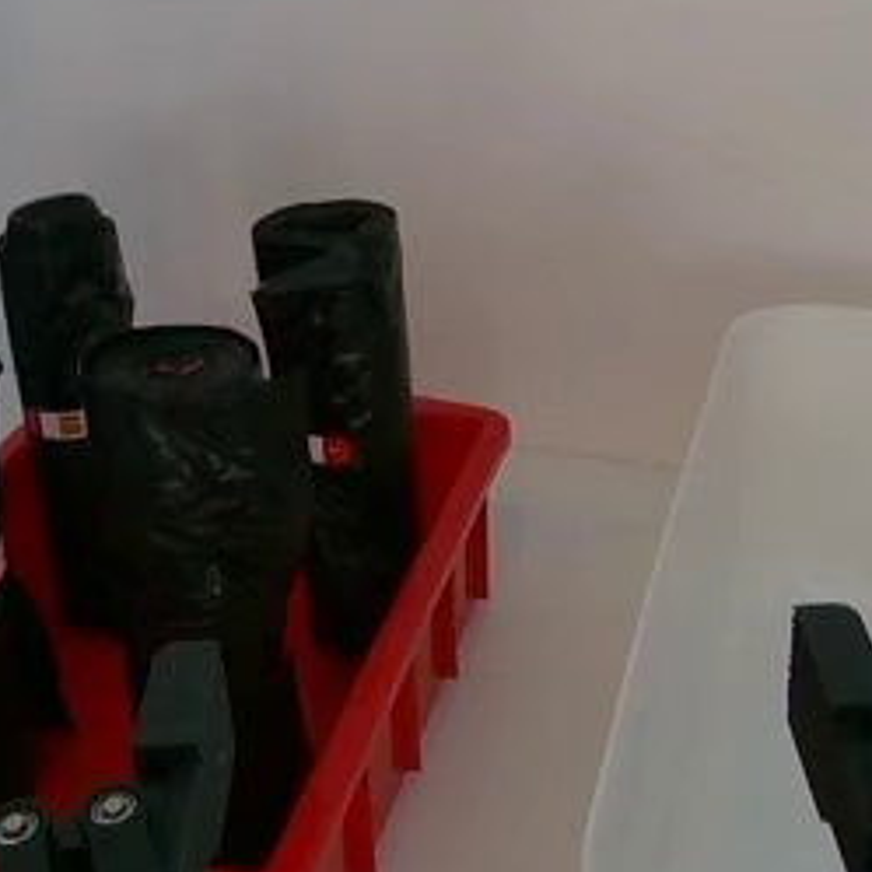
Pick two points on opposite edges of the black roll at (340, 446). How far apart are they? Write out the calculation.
True size: about 15.9 cm
Opposite edges: (322, 205), (356, 656)
Size in pixels = sqrt((356 - 322)^2 + (656 - 205)^2) = 452 px
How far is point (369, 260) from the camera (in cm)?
43.1
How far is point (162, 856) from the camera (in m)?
0.141
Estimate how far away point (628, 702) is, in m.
0.307
